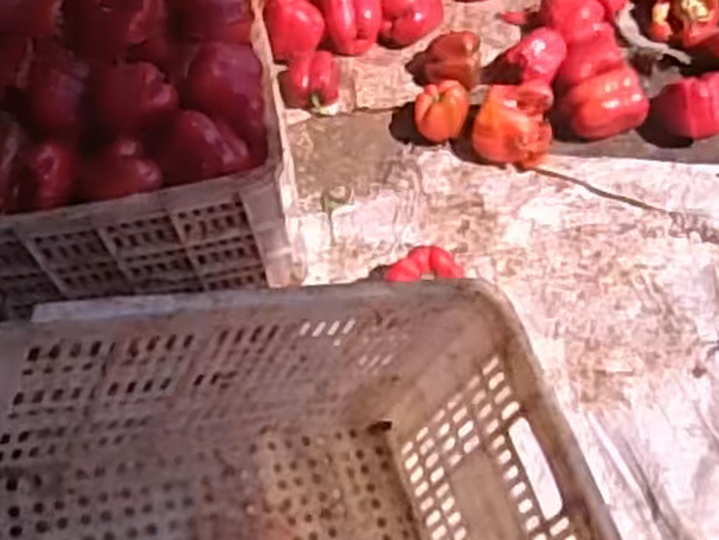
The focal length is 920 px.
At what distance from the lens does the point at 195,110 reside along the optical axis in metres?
1.017

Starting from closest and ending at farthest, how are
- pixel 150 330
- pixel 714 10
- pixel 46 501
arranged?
pixel 150 330 < pixel 46 501 < pixel 714 10

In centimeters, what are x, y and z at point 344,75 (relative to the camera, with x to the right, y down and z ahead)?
(-2.4, -30.6, 142.8)

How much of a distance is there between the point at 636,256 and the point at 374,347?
0.464 meters

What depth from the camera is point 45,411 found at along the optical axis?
0.853 metres

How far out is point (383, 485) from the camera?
1.102 meters

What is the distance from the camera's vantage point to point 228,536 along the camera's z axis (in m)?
1.004

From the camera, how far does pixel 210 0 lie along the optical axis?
107.0cm

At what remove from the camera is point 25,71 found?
1044mm

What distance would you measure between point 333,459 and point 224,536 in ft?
0.508

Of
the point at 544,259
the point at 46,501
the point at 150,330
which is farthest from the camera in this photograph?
the point at 544,259

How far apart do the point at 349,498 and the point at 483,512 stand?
17.1 cm

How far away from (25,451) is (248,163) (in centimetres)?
36.1

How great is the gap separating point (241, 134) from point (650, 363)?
0.584 meters

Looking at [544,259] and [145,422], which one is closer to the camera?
[145,422]

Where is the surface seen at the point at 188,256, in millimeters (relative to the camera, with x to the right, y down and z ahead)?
(-208, -18, 1135)

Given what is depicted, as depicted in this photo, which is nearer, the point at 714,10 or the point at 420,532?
the point at 420,532

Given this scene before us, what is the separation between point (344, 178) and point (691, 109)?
50.2cm

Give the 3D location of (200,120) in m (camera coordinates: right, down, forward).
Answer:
(-0.173, -0.164, 0.996)

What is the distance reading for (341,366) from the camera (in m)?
0.980

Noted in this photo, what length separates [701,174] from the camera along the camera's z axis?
4.251 ft

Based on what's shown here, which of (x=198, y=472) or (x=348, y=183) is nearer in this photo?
(x=198, y=472)

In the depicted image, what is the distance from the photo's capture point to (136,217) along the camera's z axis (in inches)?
40.52
